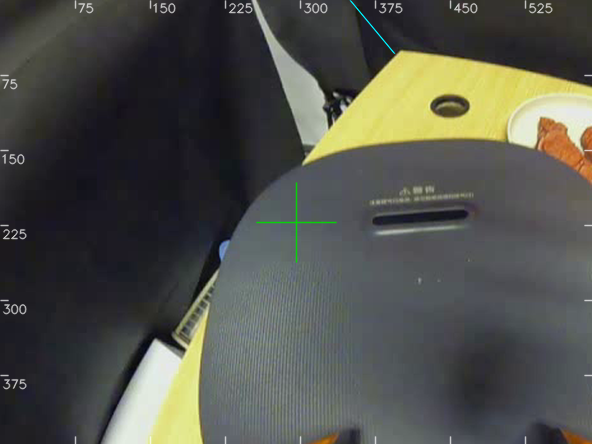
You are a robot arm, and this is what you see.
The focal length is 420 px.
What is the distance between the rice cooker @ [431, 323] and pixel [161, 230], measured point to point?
88.2 cm
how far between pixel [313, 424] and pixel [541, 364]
11.0 cm
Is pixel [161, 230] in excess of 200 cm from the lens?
no
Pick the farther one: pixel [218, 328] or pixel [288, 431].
pixel [218, 328]
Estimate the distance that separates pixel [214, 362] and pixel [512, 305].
15.4 cm
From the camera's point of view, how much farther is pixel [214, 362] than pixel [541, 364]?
5.6 cm
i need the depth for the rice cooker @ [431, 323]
17.5 cm
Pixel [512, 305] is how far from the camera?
16.7 cm
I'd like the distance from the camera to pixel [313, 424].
16.5 cm
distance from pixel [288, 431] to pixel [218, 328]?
7.3 cm
